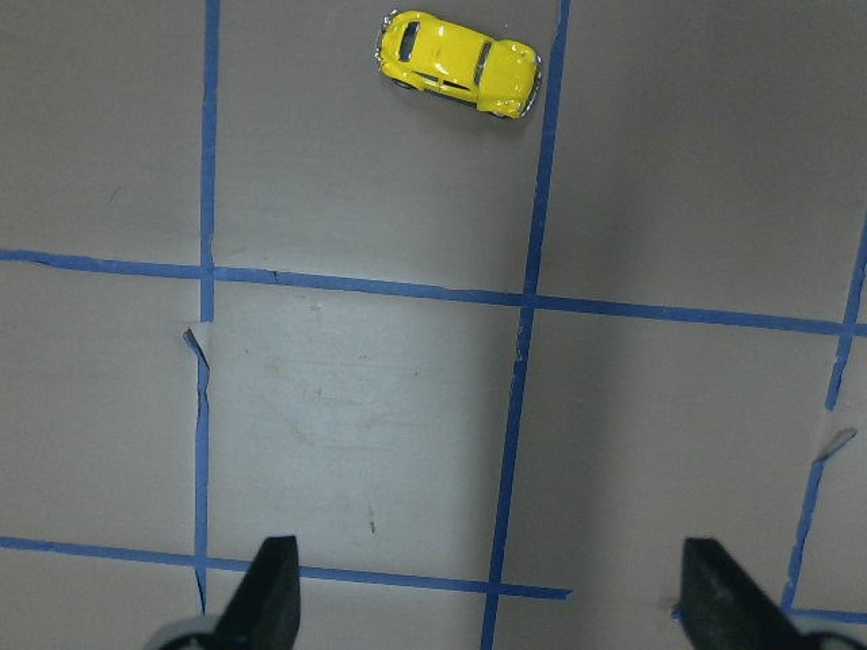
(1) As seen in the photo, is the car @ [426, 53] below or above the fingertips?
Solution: above
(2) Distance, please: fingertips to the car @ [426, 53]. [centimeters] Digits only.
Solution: 34.5
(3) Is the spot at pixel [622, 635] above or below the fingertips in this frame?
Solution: below
